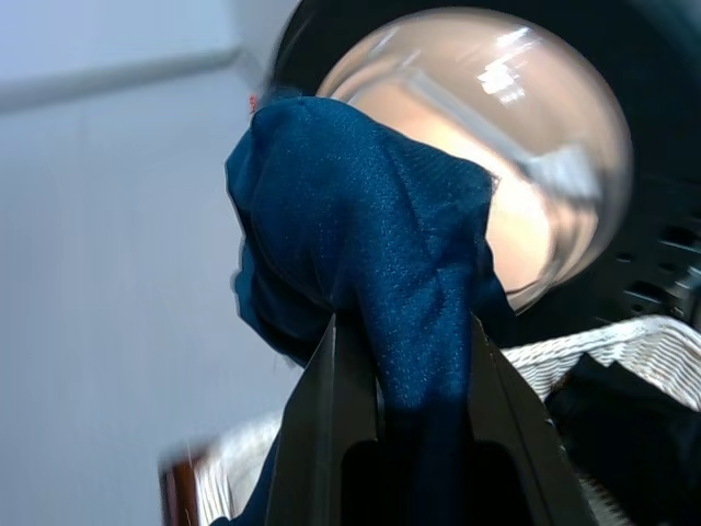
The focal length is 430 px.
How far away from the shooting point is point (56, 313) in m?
0.832

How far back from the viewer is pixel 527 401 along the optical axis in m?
0.077

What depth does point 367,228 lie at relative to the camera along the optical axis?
94 millimetres

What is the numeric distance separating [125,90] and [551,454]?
177.1cm

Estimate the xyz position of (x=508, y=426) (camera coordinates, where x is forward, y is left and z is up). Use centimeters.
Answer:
(7.1, -2.7, -2.7)

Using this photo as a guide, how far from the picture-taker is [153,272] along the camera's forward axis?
2.971 feet

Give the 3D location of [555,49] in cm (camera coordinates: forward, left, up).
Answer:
(27.8, -13.7, 14.3)

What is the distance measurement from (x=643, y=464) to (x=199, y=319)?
0.716 metres

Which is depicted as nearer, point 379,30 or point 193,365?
point 379,30

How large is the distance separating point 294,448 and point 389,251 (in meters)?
0.043

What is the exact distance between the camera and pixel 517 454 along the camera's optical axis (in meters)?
0.066

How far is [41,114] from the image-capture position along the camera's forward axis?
4.573 ft

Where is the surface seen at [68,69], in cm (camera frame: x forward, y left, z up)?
(139.1, 91.2, 64.9)

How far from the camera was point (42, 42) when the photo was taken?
4.322 ft

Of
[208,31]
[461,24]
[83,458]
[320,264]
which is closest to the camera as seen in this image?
[320,264]

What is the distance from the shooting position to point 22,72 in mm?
1348

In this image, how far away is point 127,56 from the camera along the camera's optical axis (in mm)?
1434

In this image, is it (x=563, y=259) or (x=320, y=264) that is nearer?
(x=320, y=264)

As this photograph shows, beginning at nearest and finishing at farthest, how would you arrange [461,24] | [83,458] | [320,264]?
[320,264]
[461,24]
[83,458]

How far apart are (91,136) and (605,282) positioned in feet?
4.649

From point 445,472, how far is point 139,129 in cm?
147.2

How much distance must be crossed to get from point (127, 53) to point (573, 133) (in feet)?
5.156

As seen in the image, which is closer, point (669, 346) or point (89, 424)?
point (669, 346)
